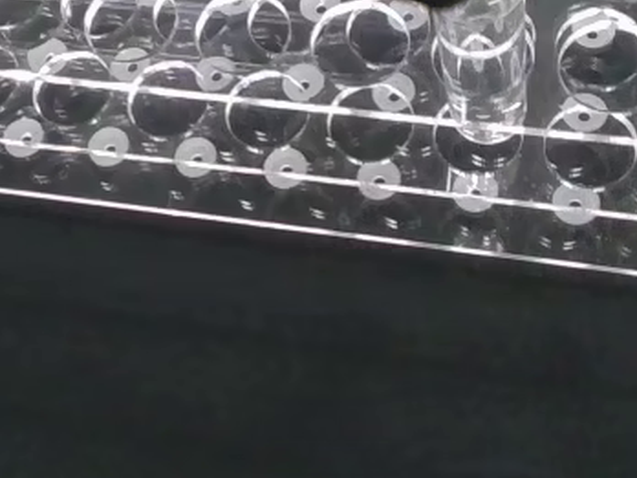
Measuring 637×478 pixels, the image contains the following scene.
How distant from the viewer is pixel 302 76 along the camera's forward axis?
28.3cm

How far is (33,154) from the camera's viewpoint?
0.944 ft

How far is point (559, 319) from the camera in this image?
0.262 metres

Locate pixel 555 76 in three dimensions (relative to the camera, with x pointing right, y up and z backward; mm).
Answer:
(58, 40, -273)

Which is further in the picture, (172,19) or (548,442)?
(172,19)

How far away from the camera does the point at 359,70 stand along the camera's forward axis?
0.282 m

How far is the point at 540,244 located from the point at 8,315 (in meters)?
0.130

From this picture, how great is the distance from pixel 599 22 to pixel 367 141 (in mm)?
64

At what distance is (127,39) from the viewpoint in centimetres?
29.1

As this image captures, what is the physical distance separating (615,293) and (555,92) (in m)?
0.050

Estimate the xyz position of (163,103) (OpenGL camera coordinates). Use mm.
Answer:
(-40, 35, -284)

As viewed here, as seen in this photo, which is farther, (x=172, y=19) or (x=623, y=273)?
(x=172, y=19)

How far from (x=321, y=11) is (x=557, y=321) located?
0.099 meters

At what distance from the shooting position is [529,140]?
0.274 metres

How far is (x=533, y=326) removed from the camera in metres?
0.262

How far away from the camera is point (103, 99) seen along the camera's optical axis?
0.939ft

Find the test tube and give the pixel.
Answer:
[480,70]

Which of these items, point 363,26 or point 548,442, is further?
point 363,26
